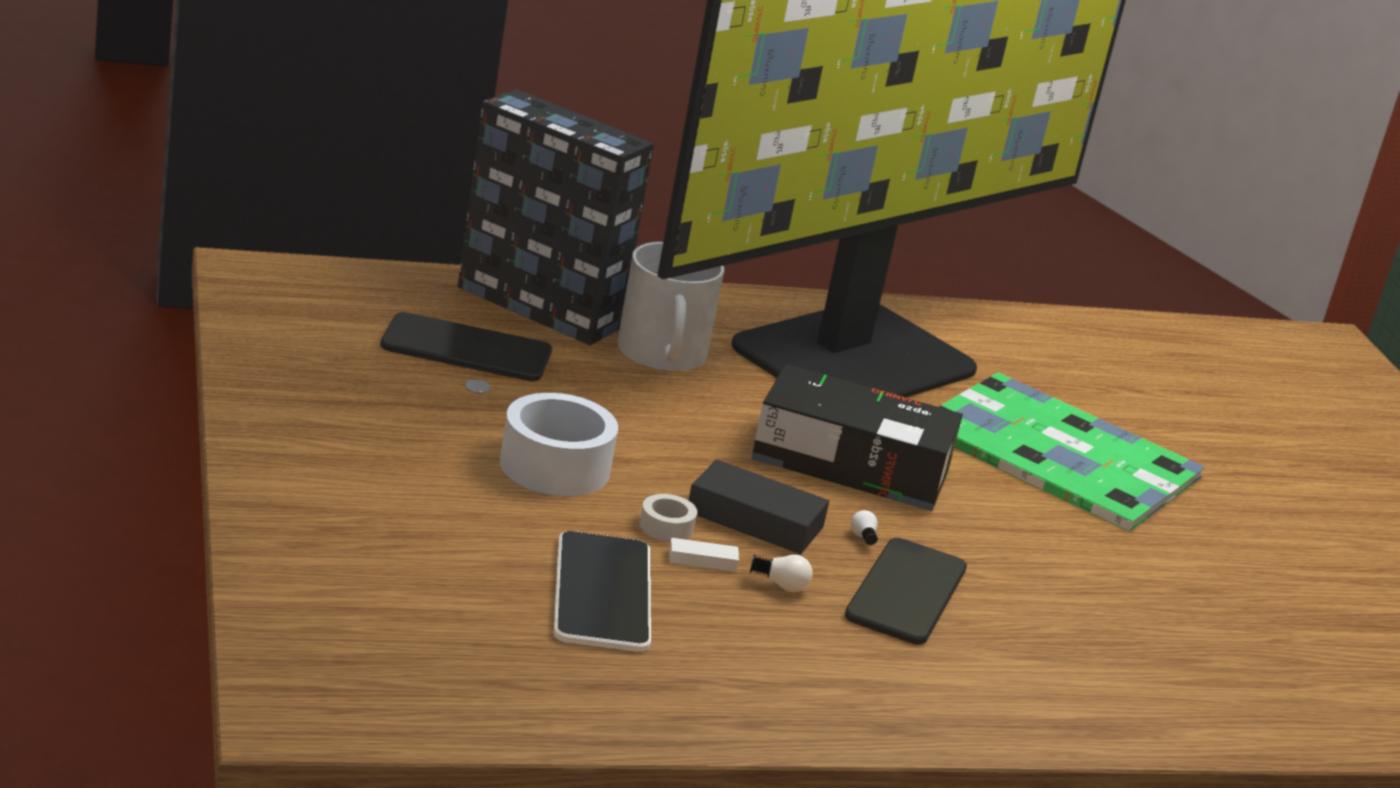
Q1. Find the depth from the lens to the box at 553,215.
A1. around 2.3 metres

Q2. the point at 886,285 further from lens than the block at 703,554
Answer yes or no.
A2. yes

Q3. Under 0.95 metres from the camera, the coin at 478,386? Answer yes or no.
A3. no

